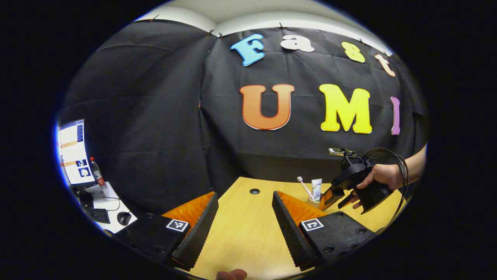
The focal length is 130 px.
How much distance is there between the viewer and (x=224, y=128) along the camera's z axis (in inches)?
28.16

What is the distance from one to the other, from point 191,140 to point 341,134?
88.6 cm

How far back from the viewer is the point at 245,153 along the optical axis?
724 mm

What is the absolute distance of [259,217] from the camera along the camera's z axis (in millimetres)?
403

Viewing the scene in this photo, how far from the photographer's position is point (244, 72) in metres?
0.678

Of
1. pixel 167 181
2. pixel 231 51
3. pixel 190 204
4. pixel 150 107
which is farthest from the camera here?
pixel 231 51

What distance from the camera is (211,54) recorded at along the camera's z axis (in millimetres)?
668

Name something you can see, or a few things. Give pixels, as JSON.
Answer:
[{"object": "lit monitor", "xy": [73, 151]}, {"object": "keyboard", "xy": [97, 214]}, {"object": "mouse", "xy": [124, 218]}, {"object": "bottle", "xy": [97, 173]}]

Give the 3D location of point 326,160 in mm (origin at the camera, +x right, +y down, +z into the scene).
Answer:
(443, 128, 588)

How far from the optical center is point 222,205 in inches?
18.76

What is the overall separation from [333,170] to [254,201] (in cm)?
49.8

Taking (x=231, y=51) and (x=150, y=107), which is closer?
(x=150, y=107)

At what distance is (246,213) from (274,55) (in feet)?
3.284

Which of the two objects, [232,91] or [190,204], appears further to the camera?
[232,91]

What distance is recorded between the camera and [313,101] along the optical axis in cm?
57.3

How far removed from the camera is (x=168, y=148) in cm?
59.4

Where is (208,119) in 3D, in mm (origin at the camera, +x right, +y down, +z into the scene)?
(-253, -157, 734)

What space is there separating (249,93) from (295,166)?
1.806 feet
